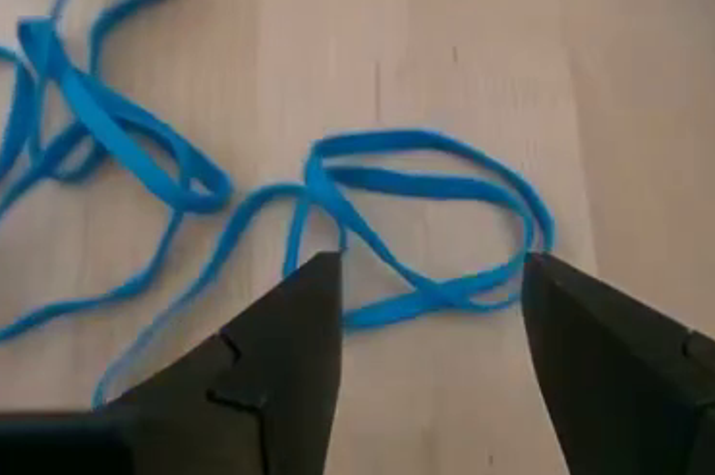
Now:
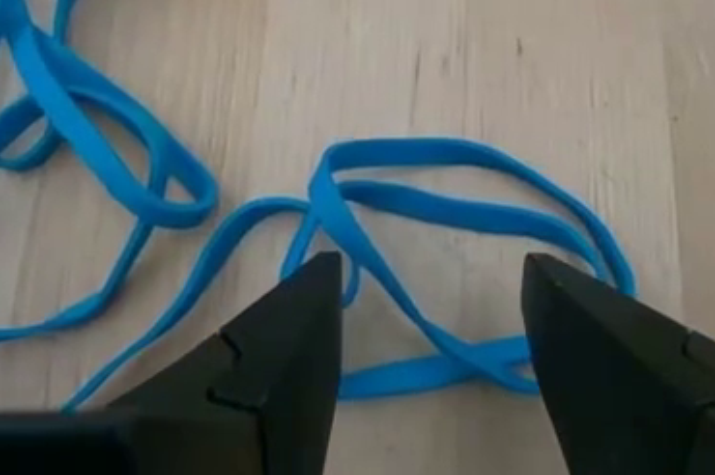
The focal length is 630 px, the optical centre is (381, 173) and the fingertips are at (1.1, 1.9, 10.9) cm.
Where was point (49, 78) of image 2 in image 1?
[94, 107]
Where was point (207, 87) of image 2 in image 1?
[215, 104]
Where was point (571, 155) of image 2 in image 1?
[500, 134]
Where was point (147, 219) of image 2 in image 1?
[178, 207]
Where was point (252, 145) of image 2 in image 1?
[254, 145]
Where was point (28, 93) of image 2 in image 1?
[76, 120]
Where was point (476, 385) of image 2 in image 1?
[445, 312]
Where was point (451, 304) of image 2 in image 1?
[421, 253]
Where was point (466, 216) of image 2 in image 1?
[429, 188]
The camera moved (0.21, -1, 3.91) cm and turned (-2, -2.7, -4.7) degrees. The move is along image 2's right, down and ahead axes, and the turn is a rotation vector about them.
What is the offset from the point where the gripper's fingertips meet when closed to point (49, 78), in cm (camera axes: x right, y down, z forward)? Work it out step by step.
In image 1: (94, 107)
Lens distortion: small
With the camera's turn undone = (94, 107) rotated by (2, 2.7, 4.7) degrees = (135, 64)
Disparity in x = 135 − 49 = 86 px
Pixels from centre = 135 − 381 = -246 px
Depth = (focal length × move right − pixels from centre × move ahead) ÷ disparity = (630 × 0.21 − (-246) × 3.91) ÷ 86 = (132.3 − (-961.86)) ÷ 86 = 1094.16 ÷ 86 = 12.7 cm
Right of the camera = (x − centre x) × depth ÷ focal length = (49 − 381) × 12.7 ÷ 630 = -6.7 cm
Down from the camera = (y − centre y) × depth ÷ focal length = (78 − 173) × 12.7 ÷ 630 = -1.9 cm
From the fingertips = (right, down, depth) − fingertips = (-6.7, -1.9, 12.7) − (1.1, 1.9, 10.9) = (-7.8, -3.8, 1.8) cm
Between the fingers? no
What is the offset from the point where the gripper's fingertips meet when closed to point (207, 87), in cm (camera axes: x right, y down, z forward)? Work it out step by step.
In image 1: (215, 104)
Lens distortion: small
With the camera's turn undone = (215, 104) rotated by (2, 2.7, 4.7) degrees = (253, 70)
Disparity in x = 253 − 207 = 46 px
Pixels from centre = 253 − 381 = -128 px
Depth = (focal length × move right − pixels from centre × move ahead) ÷ disparity = (630 × 0.21 − (-128) × 3.91) ÷ 46 = (132.3 − (-500.48)) ÷ 46 = 632.78 ÷ 46 = 13.8 cm
Right of the camera = (x − centre x) × depth ÷ focal length = (207 − 381) × 13.8 ÷ 630 = -3.8 cm
Down from the camera = (y − centre y) × depth ÷ focal length = (87 − 173) × 13.8 ÷ 630 = -1.9 cm
From the fingertips = (right, down, depth) − fingertips = (-3.8, -1.9, 13.8) − (1.1, 1.9, 10.9) = (-4.9, -3.8, 2.9) cm
Between the fingers? no
